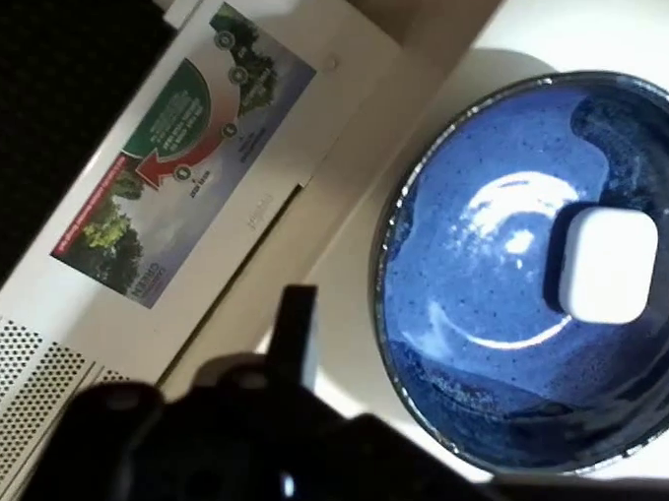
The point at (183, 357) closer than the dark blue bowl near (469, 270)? No.
